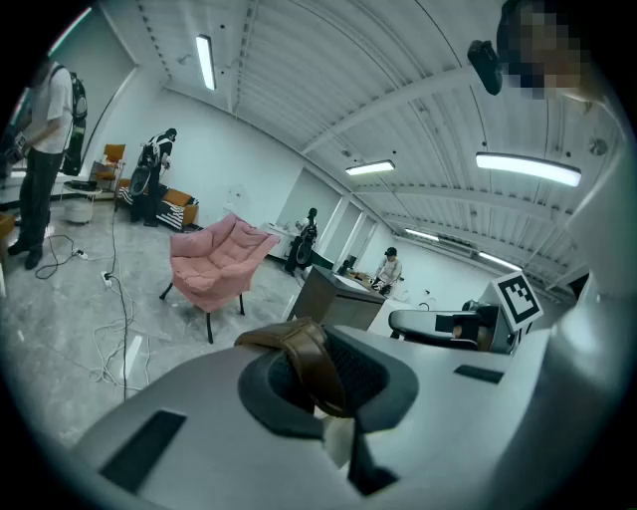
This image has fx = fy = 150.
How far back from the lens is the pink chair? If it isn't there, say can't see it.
4 feet
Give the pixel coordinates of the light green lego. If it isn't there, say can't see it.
can't see it
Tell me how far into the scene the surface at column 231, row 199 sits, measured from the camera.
9 feet
